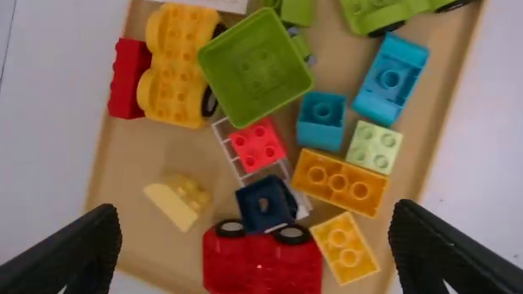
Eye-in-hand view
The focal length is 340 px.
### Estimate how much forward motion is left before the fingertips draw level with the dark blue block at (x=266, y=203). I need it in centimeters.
12.0 centimeters

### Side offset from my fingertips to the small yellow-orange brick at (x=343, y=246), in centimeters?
right by 6.6 centimeters

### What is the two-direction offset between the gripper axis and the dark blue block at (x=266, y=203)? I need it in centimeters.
right by 0.8 centimeters / down by 10.8 centimeters

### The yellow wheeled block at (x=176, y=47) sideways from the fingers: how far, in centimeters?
left by 6.3 centimeters

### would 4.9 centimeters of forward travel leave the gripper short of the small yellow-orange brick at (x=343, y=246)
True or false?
true

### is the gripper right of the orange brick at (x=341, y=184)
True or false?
false

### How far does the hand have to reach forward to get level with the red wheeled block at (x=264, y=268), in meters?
0.106 meters

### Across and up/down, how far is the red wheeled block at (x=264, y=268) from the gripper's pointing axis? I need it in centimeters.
right by 0.7 centimeters / down by 16.0 centimeters

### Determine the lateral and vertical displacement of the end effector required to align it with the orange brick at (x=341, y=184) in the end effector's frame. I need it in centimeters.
right by 6.3 centimeters / down by 9.3 centimeters

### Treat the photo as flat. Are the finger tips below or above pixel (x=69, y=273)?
above

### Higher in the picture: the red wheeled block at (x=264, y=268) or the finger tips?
the finger tips

